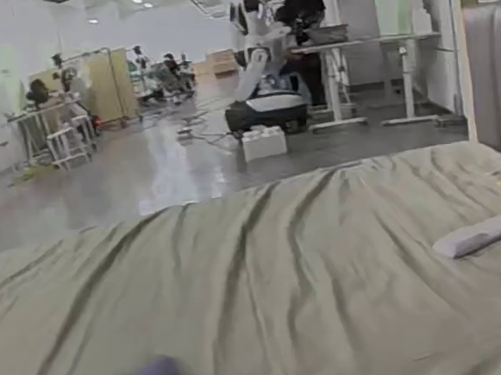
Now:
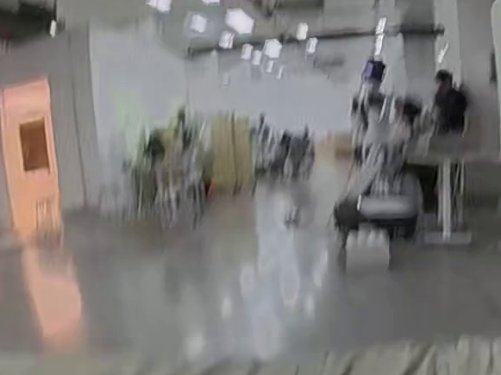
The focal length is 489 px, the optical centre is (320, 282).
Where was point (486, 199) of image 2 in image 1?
[372, 87]
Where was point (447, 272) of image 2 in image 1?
[342, 148]
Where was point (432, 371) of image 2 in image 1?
[343, 179]
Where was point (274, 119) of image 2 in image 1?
[150, 49]
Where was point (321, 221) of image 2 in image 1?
[212, 134]
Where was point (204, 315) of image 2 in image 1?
hidden
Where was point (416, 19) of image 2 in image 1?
out of view
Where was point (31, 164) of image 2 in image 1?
out of view
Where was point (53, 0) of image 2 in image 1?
out of view
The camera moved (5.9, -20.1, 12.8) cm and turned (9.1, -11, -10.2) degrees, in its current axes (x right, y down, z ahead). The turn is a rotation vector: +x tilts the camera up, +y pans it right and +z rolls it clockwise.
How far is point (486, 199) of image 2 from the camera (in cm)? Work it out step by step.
Same point in image 1: (372, 87)
Lens distortion: too large to triangulate
Depth ≈ 524.6 cm
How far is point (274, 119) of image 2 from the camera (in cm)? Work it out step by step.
Same point in image 1: (150, 49)
Lens distortion: too large to triangulate
Depth ≈ 719.8 cm
